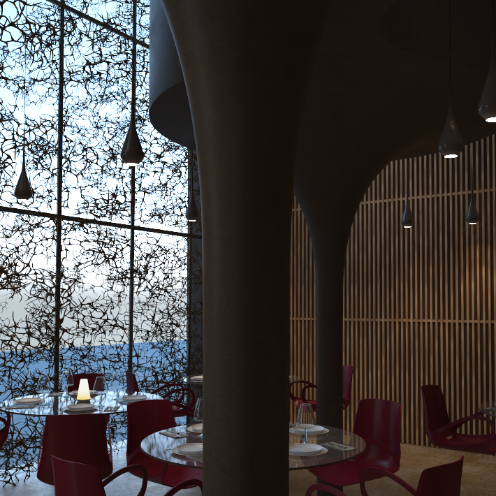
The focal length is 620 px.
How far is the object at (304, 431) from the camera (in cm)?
497.2
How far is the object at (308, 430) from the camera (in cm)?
497.2
